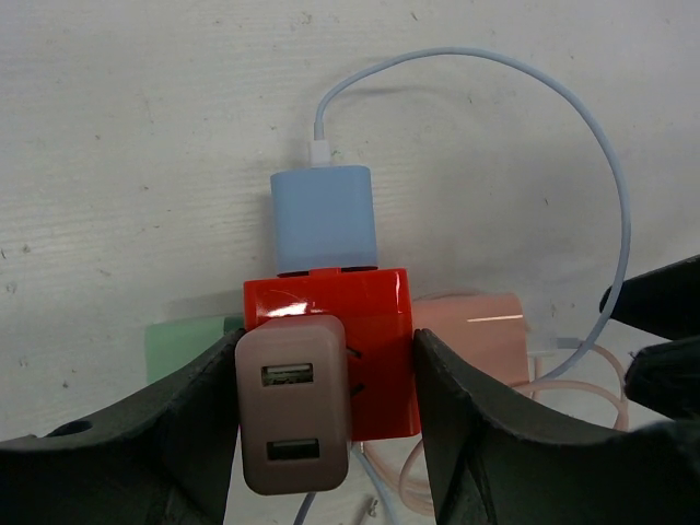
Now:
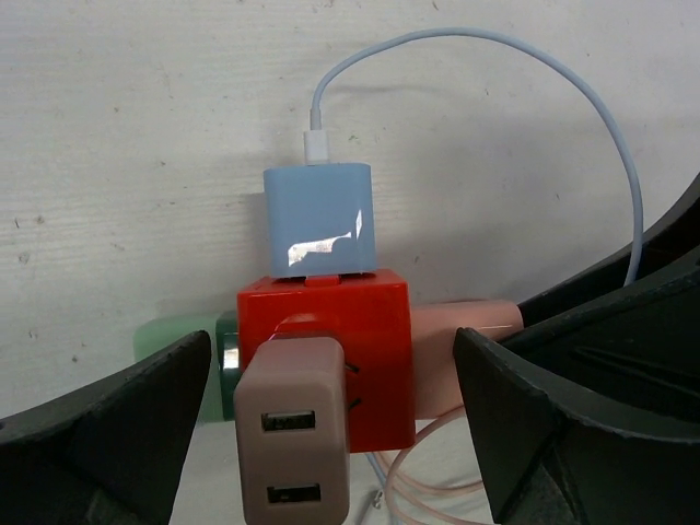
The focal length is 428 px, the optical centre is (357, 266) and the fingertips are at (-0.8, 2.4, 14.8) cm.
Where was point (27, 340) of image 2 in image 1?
[18, 369]
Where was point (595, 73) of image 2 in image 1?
[580, 78]
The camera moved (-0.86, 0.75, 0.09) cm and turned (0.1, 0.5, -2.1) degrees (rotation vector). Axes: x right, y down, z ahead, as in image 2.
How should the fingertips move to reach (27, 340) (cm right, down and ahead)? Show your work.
In image 1: (18, 369)
Lens distortion: small
Without the rotation = (18, 369) rotated by (-0.1, -0.5, 2.1) degrees = (8, 358)
Parallax in x = 8 - 27 = -19 px
Pixels from centre = 8 - 357 = -349 px
Depth = (focal length · move right - pixels from centre · move ahead) / parallax = (428 · (-0.86) - (-349) · 0.09) / (-19) = (-368.08 - (-31.41)) / (-19) = -336.67 / (-19) = 17.7 cm
Right of the camera ≈ -13.8 cm
Down from the camera ≈ 3.1 cm
From the fingertips = (right, down, depth) - fingertips = (-13.8, 3.1, 17.7) - (-0.8, 2.4, 14.8) = (-13.0, 0.7, 2.9) cm
Would the fingertips close on that exact spot? no
